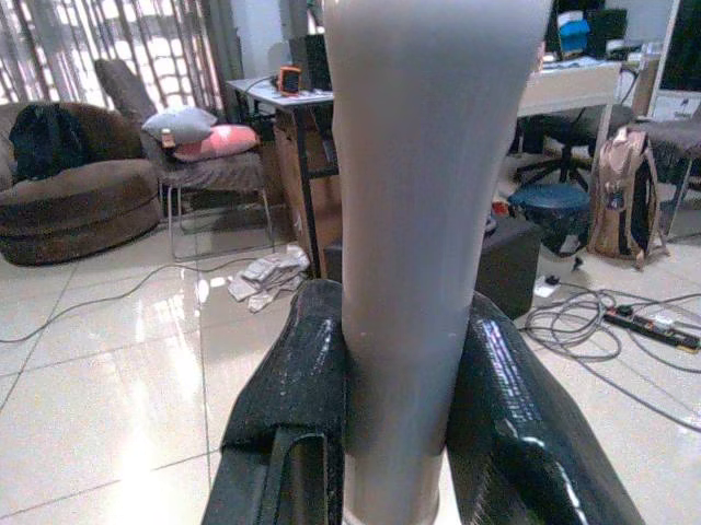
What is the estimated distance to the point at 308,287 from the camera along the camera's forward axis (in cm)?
10.0

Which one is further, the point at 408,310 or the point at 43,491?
the point at 43,491

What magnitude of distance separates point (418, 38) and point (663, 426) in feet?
3.861

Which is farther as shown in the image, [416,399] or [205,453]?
[205,453]

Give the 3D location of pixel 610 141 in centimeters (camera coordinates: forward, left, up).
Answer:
(151.7, -88.2, 42.2)

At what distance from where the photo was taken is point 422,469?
0.084 metres

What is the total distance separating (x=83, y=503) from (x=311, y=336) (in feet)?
3.674

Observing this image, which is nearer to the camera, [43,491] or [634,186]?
[43,491]

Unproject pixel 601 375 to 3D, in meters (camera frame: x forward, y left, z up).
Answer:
(1.097, -0.615, -0.278)

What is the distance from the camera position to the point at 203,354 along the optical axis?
130.7 centimetres

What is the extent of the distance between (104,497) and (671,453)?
1.176m

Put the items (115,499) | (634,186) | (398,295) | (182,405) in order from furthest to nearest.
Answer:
(634,186) > (182,405) > (115,499) > (398,295)

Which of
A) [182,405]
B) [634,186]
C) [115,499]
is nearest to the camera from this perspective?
[115,499]

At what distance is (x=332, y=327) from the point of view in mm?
73

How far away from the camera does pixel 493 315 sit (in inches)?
3.11

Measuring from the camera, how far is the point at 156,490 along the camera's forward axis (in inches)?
36.50

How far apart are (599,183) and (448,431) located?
5.566 ft

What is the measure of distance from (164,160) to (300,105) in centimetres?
79.5

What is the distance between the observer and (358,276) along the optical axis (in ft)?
0.208

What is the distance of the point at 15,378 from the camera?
4.191ft

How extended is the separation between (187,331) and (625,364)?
4.122 ft

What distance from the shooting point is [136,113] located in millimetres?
1617

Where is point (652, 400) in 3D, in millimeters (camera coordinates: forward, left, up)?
(1017, -687, -316)
